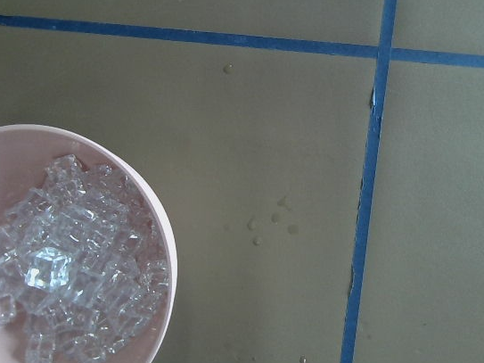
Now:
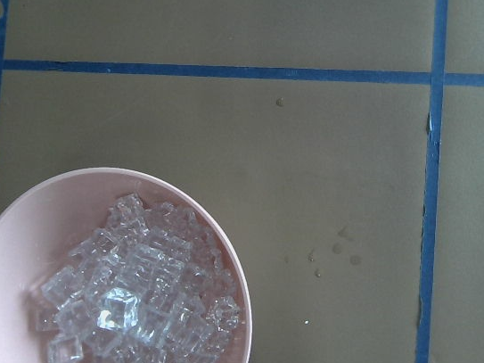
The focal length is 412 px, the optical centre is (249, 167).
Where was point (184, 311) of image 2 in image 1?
[117, 273]
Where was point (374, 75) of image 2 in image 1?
[322, 46]
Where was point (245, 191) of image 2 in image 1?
[188, 157]
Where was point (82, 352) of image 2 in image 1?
[15, 310]
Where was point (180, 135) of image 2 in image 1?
[125, 97]
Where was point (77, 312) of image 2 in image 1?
[10, 270]
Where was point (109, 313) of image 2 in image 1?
[38, 272]
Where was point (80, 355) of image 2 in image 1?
[14, 313]
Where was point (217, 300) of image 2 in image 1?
[149, 263]
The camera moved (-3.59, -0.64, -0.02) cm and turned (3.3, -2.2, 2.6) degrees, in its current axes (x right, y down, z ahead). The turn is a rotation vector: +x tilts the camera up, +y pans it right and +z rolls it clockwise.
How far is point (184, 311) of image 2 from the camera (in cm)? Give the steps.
Match in image 1: (117, 273)
Lens distortion: small
With the camera's turn undone = (117, 273) rotated by (-3.3, 2.2, -2.6) degrees = (138, 303)
Parallax in x = 138 − 184 = -46 px
Pixels from centre = 138 − 249 = -111 px
Depth = (focal length × move right − pixels from centre × move ahead) / parallax = (412 × (-3.59) − (-111) × (-0.02)) / (-46) = (-1479.08 − 2.22) / (-46) = -1481.3 / (-46) = 32.2 cm
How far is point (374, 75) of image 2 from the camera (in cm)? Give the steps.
Match in image 1: (322, 46)
Lens distortion: small
With the camera's turn undone = (322, 46) rotated by (-3.3, 2.2, -2.6) degrees = (332, 67)
Parallax in x = 332 − 374 = -42 px
Pixels from centre = 332 − 249 = 83 px
Depth = (focal length × move right − pixels from centre × move ahead) / parallax = (412 × (-3.59) − 83 × (-0.02)) / (-42) = (-1479.08 − (-1.66)) / (-42) = -1477.42 / (-42) = 35.2 cm
